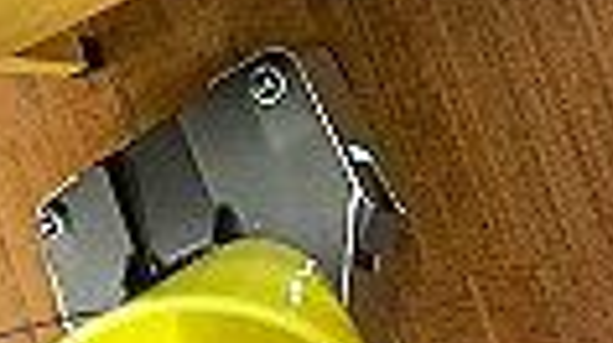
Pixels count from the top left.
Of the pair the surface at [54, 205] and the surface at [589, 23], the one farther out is the surface at [54, 205].
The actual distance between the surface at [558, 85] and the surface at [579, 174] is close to 15.3 cm.
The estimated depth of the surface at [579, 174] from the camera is 81.0 cm.
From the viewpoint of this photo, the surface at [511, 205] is 85.2 cm away.
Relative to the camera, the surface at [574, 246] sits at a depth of 83.0 cm.
